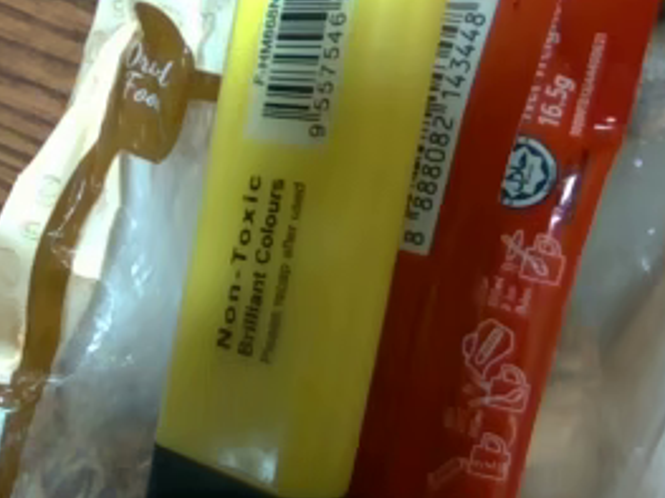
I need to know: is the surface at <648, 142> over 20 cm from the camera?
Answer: no
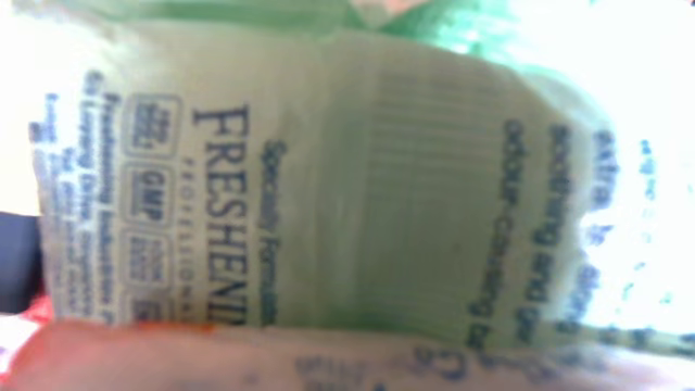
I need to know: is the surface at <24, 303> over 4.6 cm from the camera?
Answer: yes
